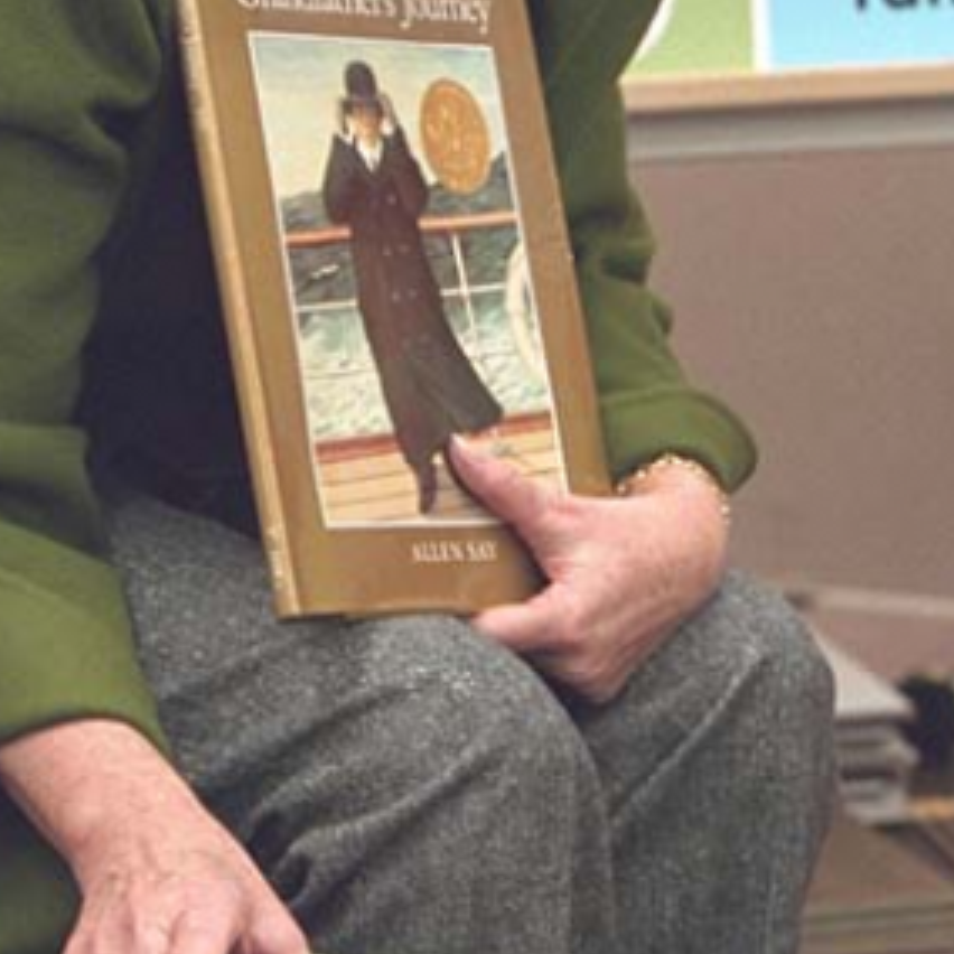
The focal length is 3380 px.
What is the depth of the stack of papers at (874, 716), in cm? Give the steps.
Edge pixels: (836, 644), (863, 821)
Real size ≈ 17.5 cm
Size in the image = sqrt((863 - 836)^2 + (821 - 644)^2) = 179 px
Distance from the camera = focal length * real size / size in the image = 3380 * 17.5 / 179 = 330.4 cm
